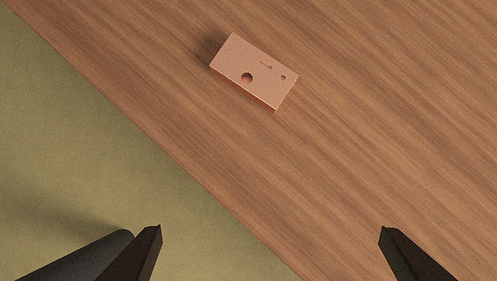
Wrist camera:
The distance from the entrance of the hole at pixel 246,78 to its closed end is 1.7 centimeters.
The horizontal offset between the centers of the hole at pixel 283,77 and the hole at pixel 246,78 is 4.4 centimeters.
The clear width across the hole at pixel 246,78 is 1.4 centimeters.
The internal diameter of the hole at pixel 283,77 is 0.6 centimeters.
